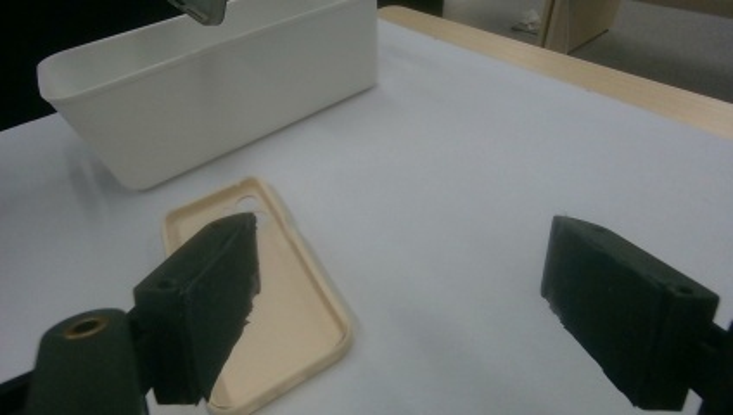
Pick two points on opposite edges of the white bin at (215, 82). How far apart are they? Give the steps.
True size ≈ 25.6 cm
Edges: (72, 129), (375, 38)
Size in the image = sqrt((375 - 72)^2 + (129 - 38)^2) = 316 px
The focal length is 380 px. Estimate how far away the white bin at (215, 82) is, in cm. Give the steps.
Depth = focal length * true size / size in the image = 380 * 25.6 / 316 = 30.8 cm
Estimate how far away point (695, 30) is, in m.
1.816
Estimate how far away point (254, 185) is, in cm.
30.4
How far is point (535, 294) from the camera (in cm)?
21.5
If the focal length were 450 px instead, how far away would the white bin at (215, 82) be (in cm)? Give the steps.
Depth = focal length * true size / size in the image = 450 * 25.6 / 316 = 36.5 cm
